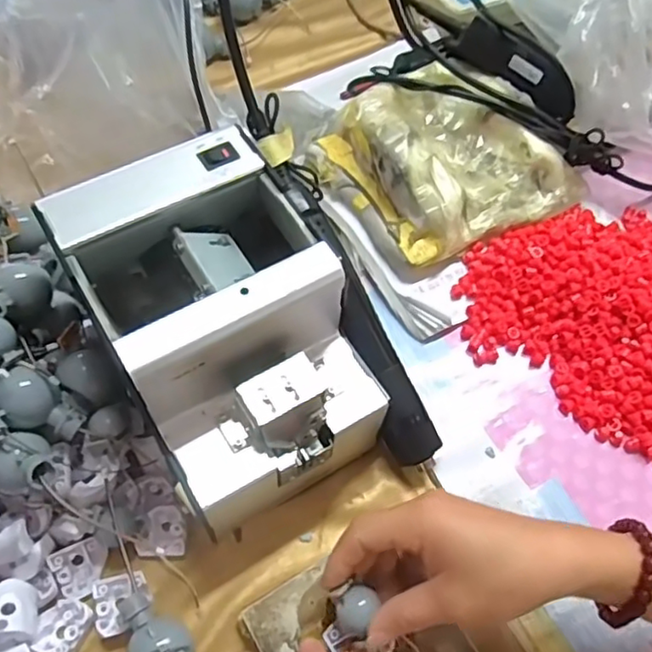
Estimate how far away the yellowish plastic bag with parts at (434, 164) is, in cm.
49.8
